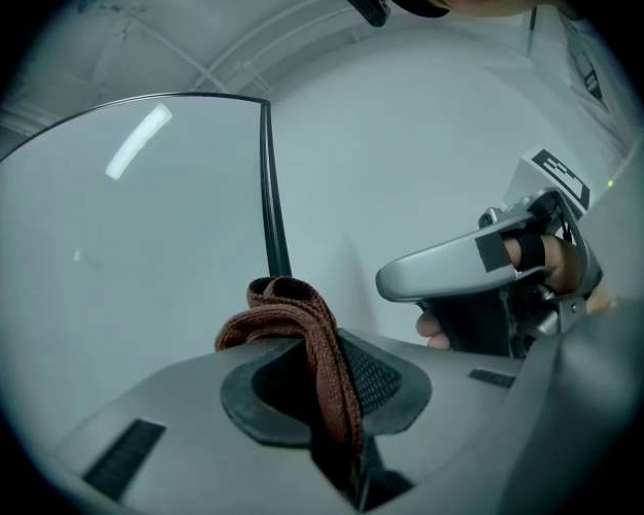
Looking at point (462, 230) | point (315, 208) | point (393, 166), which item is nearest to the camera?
point (462, 230)

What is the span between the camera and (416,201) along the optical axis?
0.416 metres

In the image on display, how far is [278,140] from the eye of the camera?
79.7 cm

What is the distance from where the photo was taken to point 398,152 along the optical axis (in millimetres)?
459

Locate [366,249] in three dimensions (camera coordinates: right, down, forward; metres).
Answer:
(0.139, -0.024, 0.476)

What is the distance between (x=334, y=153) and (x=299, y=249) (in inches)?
17.10

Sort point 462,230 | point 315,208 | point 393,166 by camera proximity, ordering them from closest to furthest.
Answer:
point 462,230
point 393,166
point 315,208

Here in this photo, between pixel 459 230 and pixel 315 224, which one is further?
pixel 315 224

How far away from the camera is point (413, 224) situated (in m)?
0.415

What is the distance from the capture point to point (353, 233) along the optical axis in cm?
50.3

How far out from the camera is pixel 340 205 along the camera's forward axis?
1.773 feet

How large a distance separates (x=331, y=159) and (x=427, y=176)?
1.256 feet

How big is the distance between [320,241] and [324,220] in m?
0.079

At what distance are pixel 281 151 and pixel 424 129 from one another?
2.321ft

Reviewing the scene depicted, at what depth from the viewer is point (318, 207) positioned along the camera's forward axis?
0.584 meters

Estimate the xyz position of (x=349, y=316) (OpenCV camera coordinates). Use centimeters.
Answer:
(8.9, 19.0, 47.5)

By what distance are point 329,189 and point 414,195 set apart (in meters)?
0.310

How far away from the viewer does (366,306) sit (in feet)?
1.491

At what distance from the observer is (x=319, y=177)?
60.5 centimetres

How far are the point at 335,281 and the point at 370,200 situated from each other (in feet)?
0.975

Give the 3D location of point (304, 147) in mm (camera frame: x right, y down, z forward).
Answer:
(-88, -550, 680)

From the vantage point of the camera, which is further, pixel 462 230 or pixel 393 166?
pixel 393 166

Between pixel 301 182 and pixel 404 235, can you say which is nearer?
pixel 404 235
